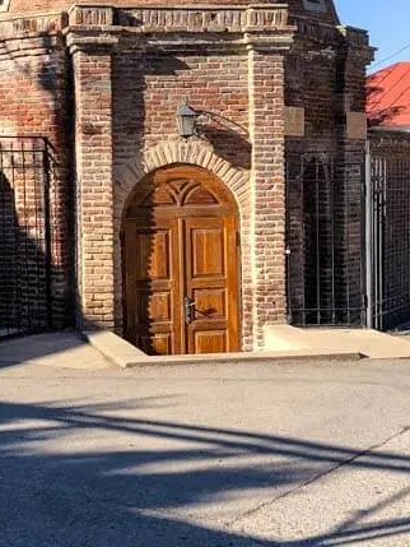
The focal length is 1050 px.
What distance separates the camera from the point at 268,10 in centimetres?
1305

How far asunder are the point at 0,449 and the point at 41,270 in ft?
19.4

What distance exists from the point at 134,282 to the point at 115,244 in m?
0.63

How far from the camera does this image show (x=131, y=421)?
8.51m

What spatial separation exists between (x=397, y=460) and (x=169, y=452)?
1.56 metres

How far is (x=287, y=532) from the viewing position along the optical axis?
5.78m

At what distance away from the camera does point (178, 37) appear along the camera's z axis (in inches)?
508

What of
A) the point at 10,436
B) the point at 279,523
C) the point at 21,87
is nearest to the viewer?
the point at 279,523

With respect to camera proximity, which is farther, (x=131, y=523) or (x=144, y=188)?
(x=144, y=188)

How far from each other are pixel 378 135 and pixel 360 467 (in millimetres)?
9975

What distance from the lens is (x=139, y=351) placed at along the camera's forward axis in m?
11.6

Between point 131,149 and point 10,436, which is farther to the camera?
point 131,149

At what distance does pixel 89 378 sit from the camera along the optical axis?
10.5 m

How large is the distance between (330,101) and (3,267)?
512 centimetres

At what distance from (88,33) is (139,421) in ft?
18.9

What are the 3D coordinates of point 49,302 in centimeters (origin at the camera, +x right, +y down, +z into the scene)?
(-198, 37, 1336)

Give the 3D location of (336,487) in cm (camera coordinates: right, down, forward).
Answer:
(80, 130, 665)

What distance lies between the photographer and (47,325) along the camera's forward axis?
526 inches

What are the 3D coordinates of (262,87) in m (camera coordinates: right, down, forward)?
(0.72, -2.32, 13.10)

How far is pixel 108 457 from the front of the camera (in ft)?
24.3

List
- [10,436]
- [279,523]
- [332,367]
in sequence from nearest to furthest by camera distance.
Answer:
1. [279,523]
2. [10,436]
3. [332,367]

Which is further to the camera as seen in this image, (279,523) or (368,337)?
(368,337)

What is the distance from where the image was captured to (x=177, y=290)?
529 inches
